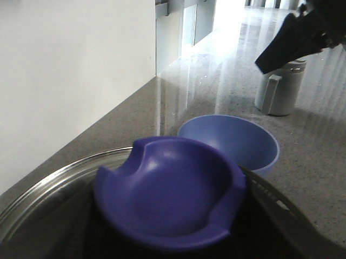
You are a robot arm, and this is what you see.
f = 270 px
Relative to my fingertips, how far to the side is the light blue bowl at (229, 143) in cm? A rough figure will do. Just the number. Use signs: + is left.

-10

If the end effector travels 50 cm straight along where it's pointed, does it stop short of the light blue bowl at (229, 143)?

No

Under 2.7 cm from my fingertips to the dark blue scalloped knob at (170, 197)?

Yes

